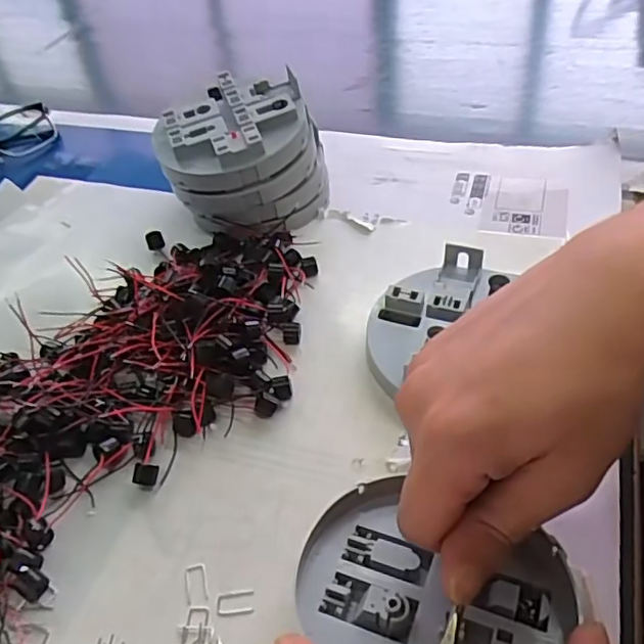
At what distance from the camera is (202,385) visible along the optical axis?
329mm

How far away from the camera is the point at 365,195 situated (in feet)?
1.474

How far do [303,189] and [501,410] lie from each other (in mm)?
252

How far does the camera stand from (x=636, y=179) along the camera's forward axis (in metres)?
0.433

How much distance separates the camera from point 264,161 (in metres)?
0.384

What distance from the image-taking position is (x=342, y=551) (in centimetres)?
25.8

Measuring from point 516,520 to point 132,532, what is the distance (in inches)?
6.96

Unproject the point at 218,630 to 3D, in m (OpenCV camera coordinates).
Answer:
(-0.043, 0.128, 0.259)

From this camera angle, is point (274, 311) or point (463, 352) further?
point (274, 311)

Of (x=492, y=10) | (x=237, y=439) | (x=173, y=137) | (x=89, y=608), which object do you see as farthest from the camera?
(x=492, y=10)

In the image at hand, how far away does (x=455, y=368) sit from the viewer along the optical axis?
0.222 metres

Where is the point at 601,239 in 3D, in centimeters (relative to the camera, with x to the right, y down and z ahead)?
(10.3, -3.0, 22.8)

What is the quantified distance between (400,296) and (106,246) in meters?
0.221

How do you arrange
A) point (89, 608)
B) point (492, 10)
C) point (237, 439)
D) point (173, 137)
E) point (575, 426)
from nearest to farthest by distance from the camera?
point (575, 426), point (89, 608), point (237, 439), point (173, 137), point (492, 10)

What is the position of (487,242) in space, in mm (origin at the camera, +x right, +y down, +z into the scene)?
(109, -52, 410)

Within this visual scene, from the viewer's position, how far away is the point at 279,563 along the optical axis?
27.5 cm

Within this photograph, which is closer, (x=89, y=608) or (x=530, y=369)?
(x=530, y=369)

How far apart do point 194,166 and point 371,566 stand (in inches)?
10.27

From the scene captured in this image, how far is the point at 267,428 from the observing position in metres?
0.325

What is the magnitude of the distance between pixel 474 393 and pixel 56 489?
21.6cm

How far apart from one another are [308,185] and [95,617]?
281 mm

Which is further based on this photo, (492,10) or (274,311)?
(492,10)

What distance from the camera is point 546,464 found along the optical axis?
208 millimetres
